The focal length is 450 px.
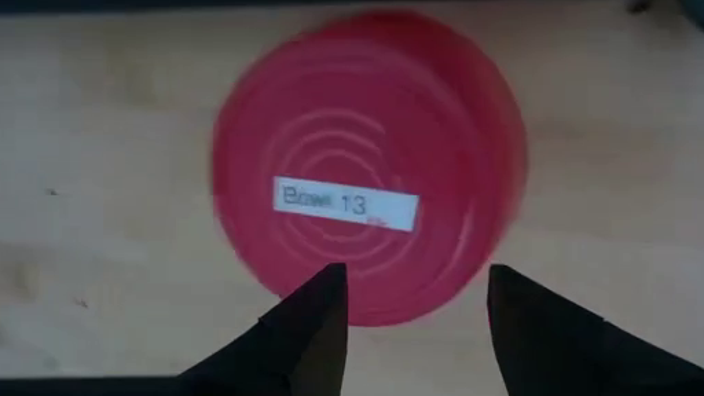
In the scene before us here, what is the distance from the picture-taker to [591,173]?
0.518 ft

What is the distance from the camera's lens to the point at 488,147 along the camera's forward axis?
0.12m

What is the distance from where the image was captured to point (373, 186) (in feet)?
0.45

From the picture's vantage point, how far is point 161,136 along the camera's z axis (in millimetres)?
216

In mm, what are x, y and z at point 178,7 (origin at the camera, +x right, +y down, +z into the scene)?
(-66, -73, 174)

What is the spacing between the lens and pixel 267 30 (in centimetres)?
18.1

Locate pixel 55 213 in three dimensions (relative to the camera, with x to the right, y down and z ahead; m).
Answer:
(-0.167, 0.009, 0.258)

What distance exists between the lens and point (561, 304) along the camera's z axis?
0.08 meters

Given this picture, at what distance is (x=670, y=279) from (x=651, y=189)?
3.7 cm

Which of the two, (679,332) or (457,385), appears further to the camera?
(457,385)

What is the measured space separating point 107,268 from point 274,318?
0.22 m

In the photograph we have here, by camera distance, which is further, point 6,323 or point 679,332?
point 6,323

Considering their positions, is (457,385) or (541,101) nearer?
(541,101)

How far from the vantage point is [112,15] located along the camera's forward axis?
7.97 inches

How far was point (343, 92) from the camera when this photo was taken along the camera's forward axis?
132 mm

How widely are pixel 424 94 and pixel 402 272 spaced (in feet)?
0.19

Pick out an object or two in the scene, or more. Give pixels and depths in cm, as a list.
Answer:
- red bowl (367,201): 14.0 cm

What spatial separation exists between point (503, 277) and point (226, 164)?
0.329 ft
